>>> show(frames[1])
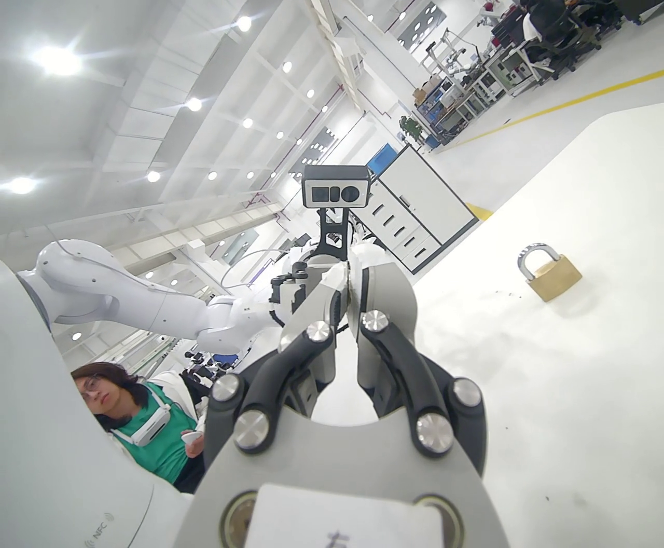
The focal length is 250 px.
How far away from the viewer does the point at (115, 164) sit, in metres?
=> 2.95 metres
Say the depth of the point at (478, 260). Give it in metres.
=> 0.43 metres
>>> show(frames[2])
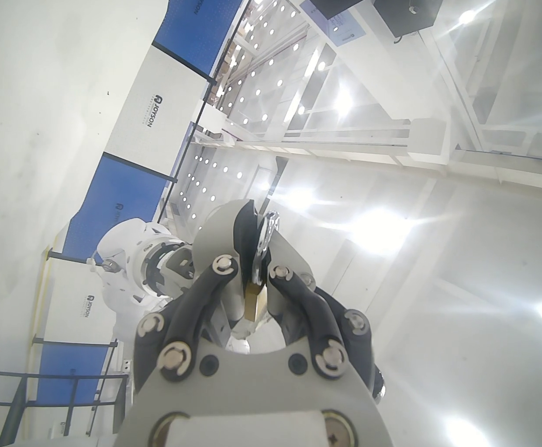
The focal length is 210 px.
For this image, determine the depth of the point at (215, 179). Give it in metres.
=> 7.51 metres
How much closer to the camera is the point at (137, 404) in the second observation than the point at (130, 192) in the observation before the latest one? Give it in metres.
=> 3.35 metres
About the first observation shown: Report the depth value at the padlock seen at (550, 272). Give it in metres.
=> 0.26 metres
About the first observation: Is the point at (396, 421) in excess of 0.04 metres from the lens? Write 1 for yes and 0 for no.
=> 1
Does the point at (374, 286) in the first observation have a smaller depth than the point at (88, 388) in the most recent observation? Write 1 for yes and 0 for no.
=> 1
